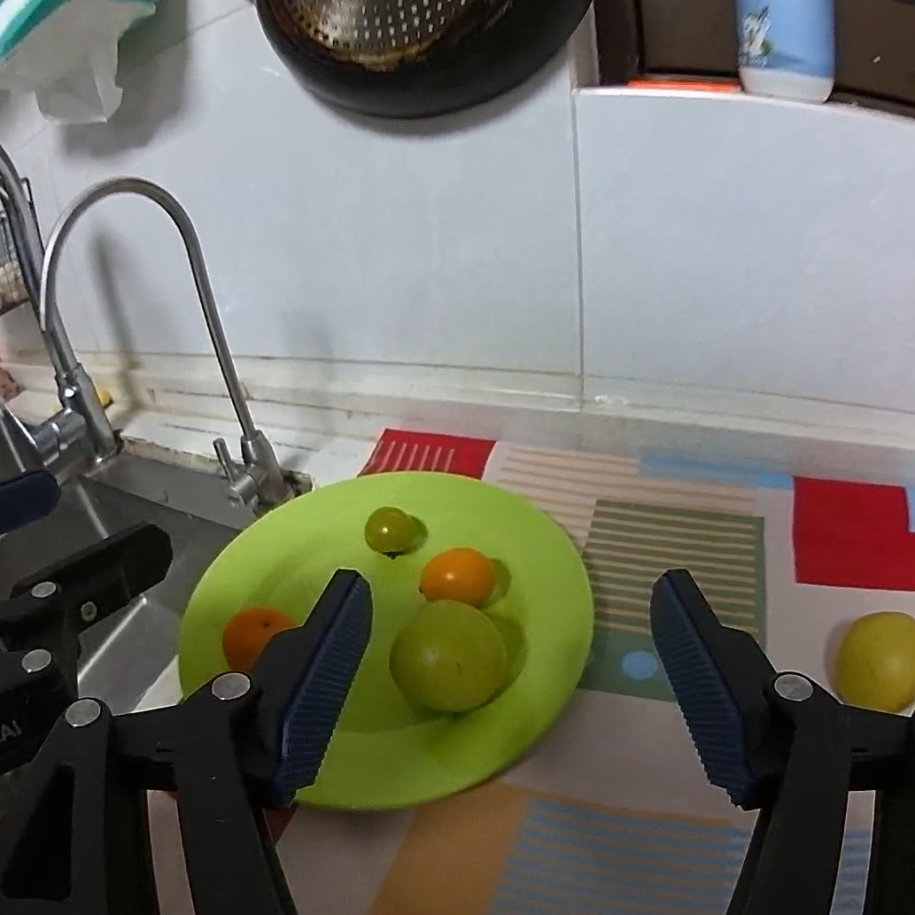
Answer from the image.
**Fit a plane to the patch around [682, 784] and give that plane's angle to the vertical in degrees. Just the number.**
90

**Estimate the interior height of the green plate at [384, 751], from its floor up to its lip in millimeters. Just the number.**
16

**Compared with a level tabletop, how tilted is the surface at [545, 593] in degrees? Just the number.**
16

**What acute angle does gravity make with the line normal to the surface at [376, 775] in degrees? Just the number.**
17

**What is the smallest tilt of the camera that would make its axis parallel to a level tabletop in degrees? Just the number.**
36

